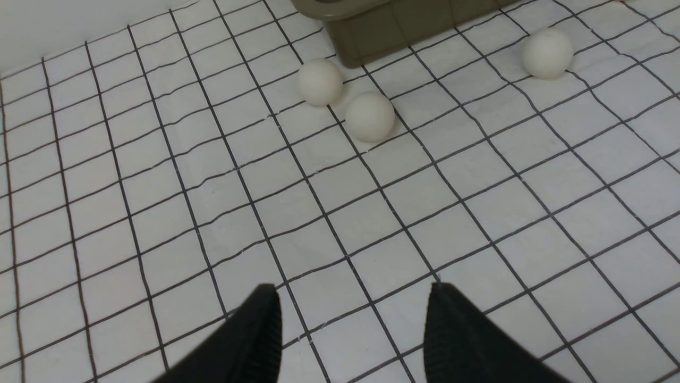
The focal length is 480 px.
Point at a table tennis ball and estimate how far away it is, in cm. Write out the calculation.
Pixel: (549, 47)
Endpoints: (524, 48), (572, 60)
Apparent size = sqrt((572 - 524)^2 + (60 - 48)^2) = 49 px
Actual size: about 4.0 cm
Depth = focal length * actual size / apparent size = 480 * 4.0 / 49 = 39.2 cm
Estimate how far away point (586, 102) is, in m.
0.39
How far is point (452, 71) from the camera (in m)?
0.43
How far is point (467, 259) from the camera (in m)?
0.34
